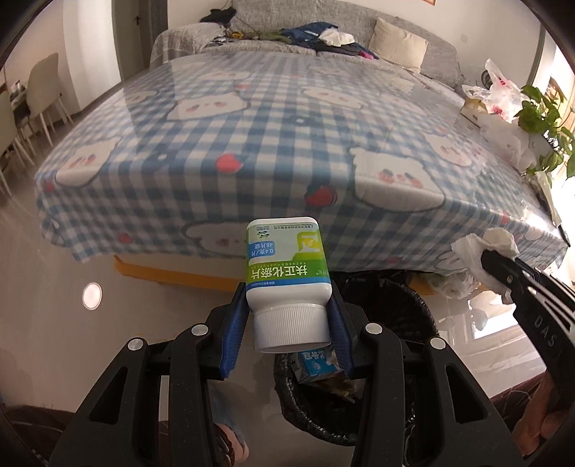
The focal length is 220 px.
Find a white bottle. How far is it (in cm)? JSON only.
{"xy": [286, 273], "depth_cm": 10.0}
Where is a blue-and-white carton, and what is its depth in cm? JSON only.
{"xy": [318, 365], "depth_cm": 37.4}
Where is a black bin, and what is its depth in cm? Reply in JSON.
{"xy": [335, 414], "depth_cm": 31.3}
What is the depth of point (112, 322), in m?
0.472
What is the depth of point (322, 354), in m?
0.400
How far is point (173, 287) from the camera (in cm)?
56.2
